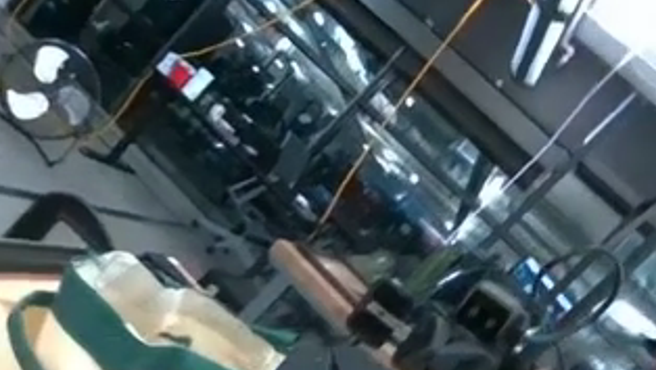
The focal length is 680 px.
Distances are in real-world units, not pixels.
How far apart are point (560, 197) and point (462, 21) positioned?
1107 millimetres

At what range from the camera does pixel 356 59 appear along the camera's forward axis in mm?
3974

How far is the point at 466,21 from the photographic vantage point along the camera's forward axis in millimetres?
3946

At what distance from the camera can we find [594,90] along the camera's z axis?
3.83 m

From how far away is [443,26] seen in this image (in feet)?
12.97

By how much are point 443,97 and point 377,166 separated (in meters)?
0.53

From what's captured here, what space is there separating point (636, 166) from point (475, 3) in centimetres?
123.2

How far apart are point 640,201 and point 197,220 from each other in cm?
243.2

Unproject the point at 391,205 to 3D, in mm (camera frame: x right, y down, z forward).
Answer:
(349, 125, 3863)

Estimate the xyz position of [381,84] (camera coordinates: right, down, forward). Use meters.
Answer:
(0.289, -0.555, 3.948)

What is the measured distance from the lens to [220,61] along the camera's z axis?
404.0cm

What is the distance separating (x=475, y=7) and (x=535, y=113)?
2.222 ft

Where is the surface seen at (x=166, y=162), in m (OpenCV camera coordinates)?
(-0.966, -0.133, 3.993)

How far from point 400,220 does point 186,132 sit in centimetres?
134.8

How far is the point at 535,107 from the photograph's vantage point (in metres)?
3.85

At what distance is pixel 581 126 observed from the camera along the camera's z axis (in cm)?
382.0

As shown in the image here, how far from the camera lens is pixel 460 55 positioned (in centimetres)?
392.8

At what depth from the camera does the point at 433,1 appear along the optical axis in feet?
13.05
